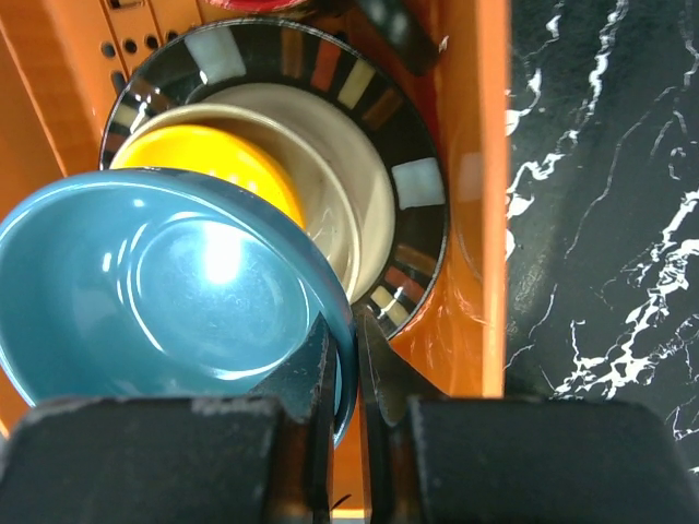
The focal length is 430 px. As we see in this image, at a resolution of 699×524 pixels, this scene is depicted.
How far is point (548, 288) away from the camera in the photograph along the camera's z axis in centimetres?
34.7

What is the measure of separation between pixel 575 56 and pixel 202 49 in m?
0.232

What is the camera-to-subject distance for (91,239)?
5.51 inches

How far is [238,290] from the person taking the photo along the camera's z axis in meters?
0.160

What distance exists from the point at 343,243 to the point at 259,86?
0.104 m

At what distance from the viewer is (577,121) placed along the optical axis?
11.51 inches

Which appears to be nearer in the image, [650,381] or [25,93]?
[25,93]

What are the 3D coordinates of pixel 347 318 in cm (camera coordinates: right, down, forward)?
(-0.2, 1.5, 12.1)

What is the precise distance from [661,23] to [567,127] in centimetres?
7.6

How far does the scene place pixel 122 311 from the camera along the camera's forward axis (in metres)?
0.162

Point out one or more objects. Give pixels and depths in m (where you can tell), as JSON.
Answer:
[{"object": "striped plate", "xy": [263, 49], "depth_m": 0.232}, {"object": "blue bowl", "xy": [165, 296], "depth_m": 0.163}, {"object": "orange bin", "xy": [475, 164], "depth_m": 0.162}, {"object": "beige bowl", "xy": [355, 191]}, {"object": "yellow bowl", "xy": [209, 164], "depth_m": 0.207}]

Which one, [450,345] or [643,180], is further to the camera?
[643,180]

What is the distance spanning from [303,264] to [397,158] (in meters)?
0.153

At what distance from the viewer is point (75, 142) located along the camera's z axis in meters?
0.297

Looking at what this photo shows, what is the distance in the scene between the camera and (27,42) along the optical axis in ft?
0.875

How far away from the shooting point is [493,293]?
0.553 feet

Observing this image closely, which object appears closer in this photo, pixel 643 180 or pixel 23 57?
pixel 23 57

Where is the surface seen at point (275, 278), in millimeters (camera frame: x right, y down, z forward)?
(-28, 4, 153)
